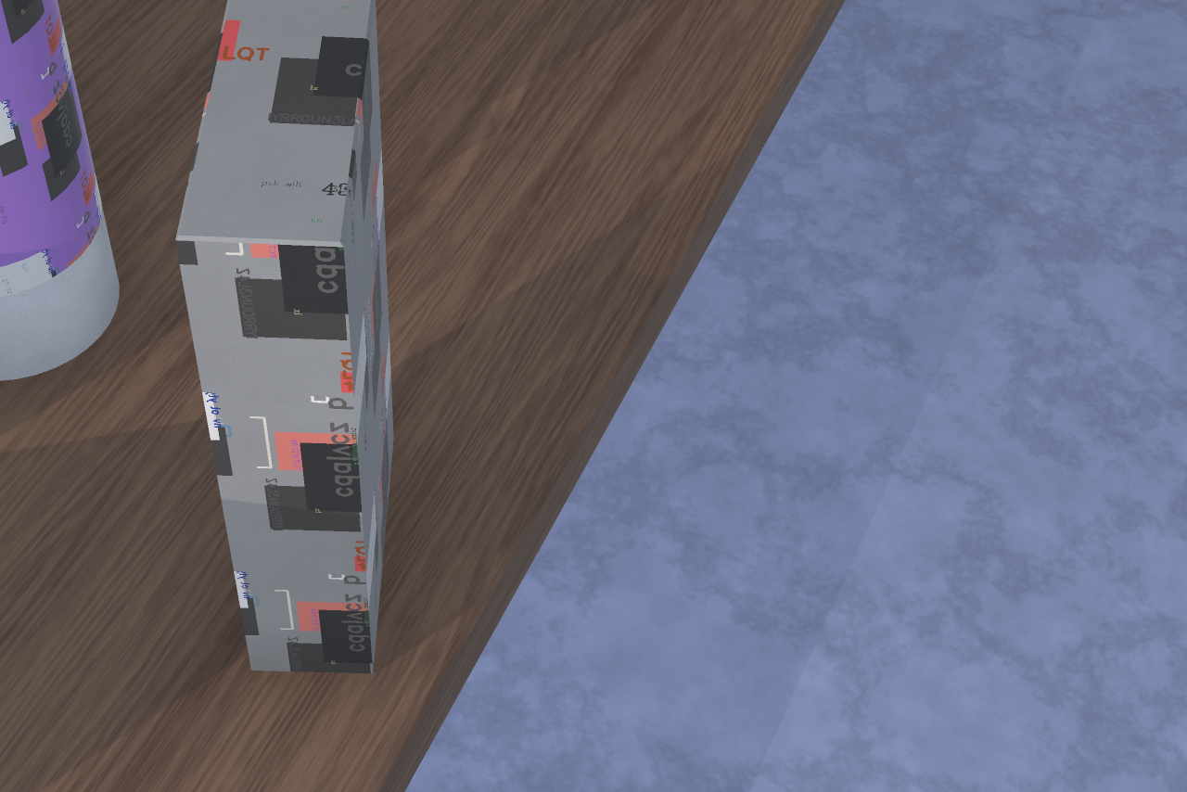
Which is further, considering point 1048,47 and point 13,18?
point 1048,47

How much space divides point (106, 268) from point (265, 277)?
0.22 m

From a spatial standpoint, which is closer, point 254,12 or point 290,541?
point 254,12

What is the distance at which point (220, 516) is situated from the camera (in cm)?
53.4

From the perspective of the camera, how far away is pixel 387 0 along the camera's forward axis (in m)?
0.71

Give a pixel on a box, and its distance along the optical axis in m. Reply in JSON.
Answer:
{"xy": [295, 324], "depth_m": 0.380}

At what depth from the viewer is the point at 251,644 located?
0.49 metres

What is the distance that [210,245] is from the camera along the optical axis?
361 millimetres

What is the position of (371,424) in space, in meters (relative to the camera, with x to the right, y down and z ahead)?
(-0.061, 0.008, 0.458)

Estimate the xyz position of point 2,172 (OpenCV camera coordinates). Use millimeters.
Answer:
(-179, -67, 500)

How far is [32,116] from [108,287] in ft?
0.30

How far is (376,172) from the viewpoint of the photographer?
0.45 meters

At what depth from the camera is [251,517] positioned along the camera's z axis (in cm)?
43.8

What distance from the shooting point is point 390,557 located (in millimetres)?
528

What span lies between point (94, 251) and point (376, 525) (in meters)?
0.15

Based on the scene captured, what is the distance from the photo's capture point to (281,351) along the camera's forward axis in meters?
0.39

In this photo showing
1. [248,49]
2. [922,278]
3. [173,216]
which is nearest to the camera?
[248,49]

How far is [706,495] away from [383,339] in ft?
4.09
